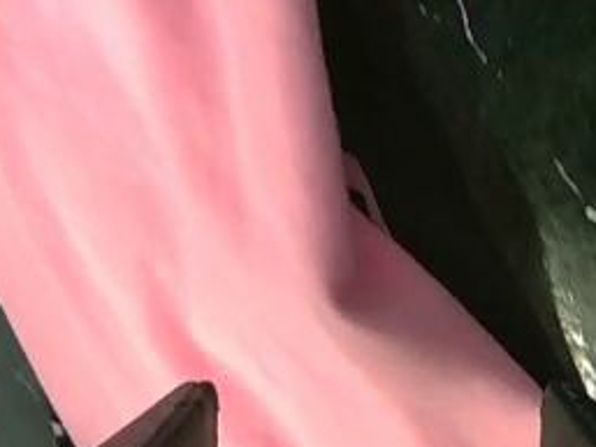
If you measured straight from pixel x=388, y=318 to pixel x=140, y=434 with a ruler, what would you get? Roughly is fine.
Close to 70 mm.
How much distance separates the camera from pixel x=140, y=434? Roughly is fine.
120 mm.
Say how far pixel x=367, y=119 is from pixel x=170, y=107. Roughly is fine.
That's roughly 47 mm.
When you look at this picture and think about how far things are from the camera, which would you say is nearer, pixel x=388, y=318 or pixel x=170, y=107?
Pixel x=388, y=318.
